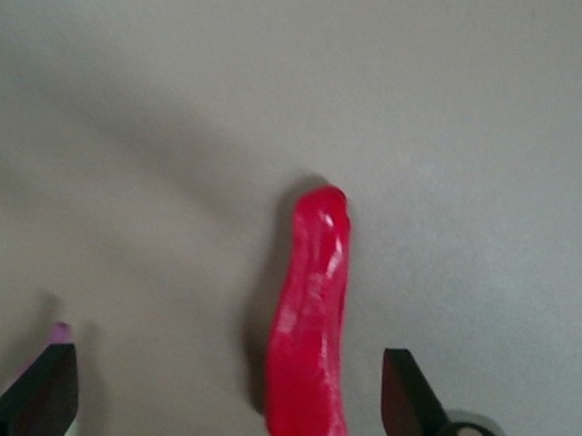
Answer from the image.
how much further forward from fingertips to the pepper at <305, 416>
[millimetres] No need to be exact. -> The pepper at <305, 416> is 71 millimeters ahead.
In the wrist camera image, what side-to-side and up-down translation aligns the tool tip with the pepper at <305, 416> (millimetres)? No need to be exact. -> 30 millimeters to the right and 53 millimeters down, then it's aligned.
